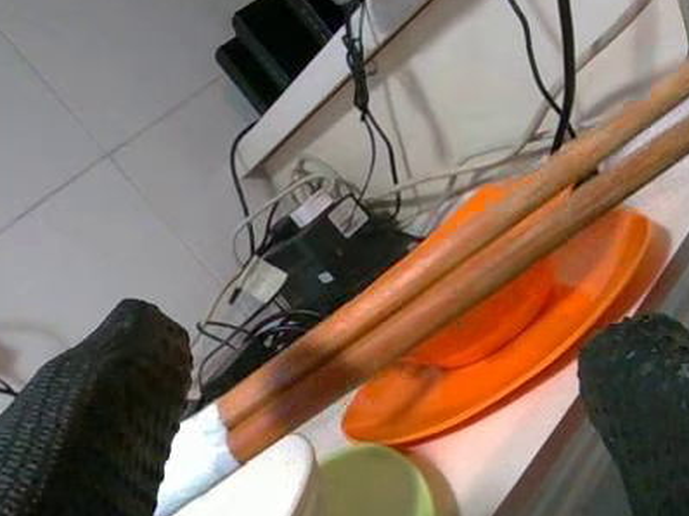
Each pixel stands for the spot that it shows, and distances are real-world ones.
<question>Measure the straight-line distance from point (236, 54) to point (19, 92). Tell me briefly.</question>
<answer>About 26.7 cm, straight-line.</answer>
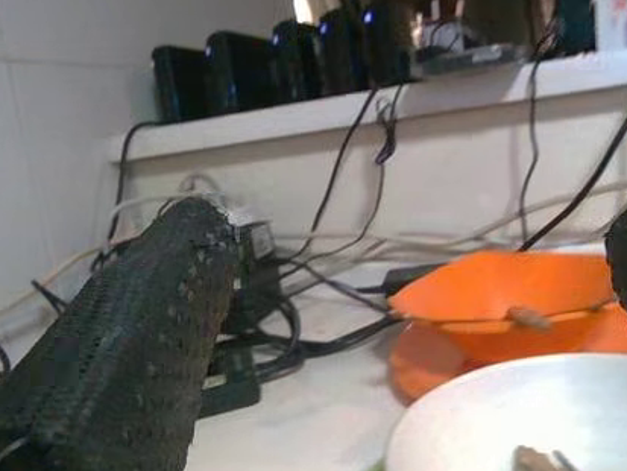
<question>Measure the straight-line distance from point (390, 328) to the white bowl located at (568, 448). Tell me briefly.</question>
<answer>About 29.1 cm, straight-line.</answer>
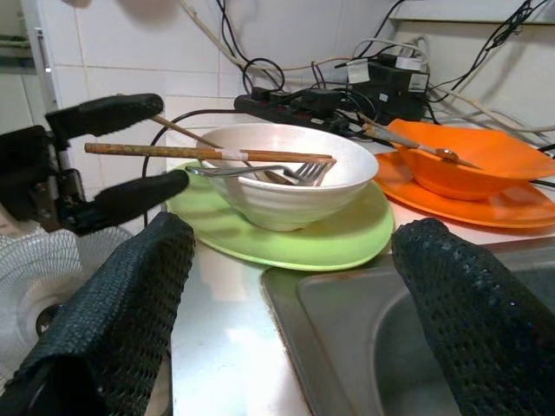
<question>Measure the straight-line distance from the bowl located at (287, 187) to point (134, 24). Tell me briefly.</question>
<answer>About 67.8 cm, straight-line.</answer>
